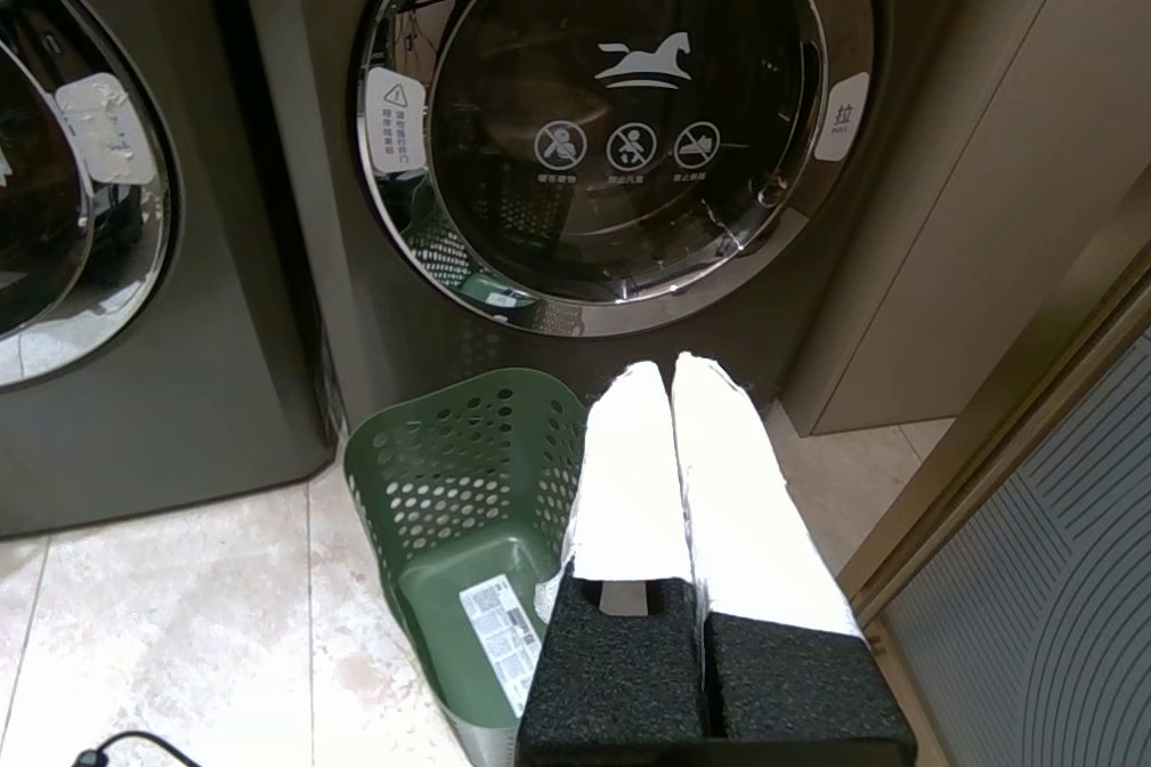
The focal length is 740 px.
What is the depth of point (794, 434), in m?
1.218
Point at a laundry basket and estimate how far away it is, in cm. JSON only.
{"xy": [460, 466], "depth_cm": 93.6}
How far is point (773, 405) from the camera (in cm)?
122.9
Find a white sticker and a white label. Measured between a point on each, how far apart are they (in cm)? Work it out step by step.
White sticker: pixel (394, 93), depth: about 64.5 cm
White label: pixel (95, 104), depth: about 61.6 cm
Offset across the image: about 24.5 cm
Depth offset = 64.5 - 61.6 = 2.9 cm
Distance = sqrt(offset across the image^2 + depth offset^2) = sqrt(24.5^2 + 2.9^2) = 24.7 cm
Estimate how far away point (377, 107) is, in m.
0.650
